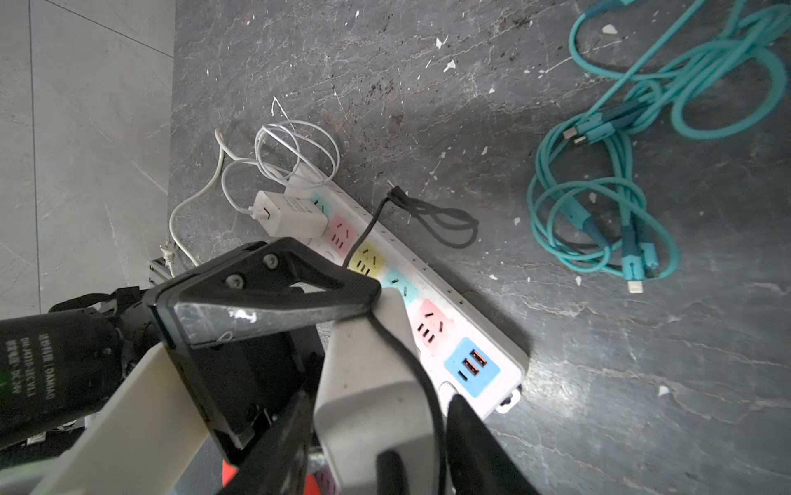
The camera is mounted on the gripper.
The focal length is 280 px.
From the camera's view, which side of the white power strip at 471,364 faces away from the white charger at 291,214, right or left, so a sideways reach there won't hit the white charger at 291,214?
Right.

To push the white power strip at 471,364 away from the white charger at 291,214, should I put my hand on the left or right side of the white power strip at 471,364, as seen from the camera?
Left.

